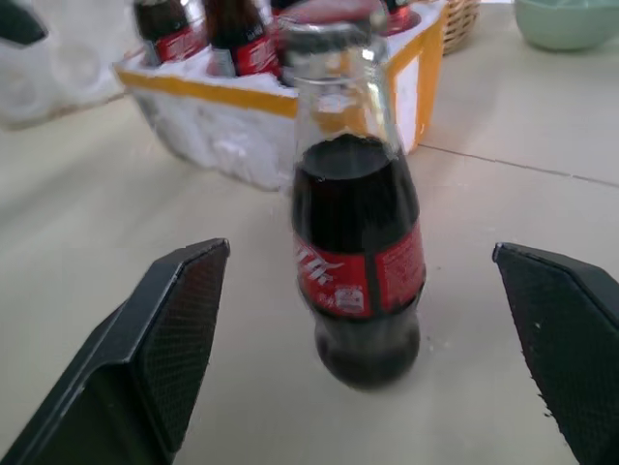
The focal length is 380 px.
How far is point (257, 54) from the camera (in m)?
0.290
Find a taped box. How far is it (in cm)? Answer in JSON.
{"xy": [228, 125], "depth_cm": 29.8}
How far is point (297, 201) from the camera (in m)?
0.144
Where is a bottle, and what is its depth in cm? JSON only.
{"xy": [355, 207], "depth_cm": 13.1}
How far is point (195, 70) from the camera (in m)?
0.307
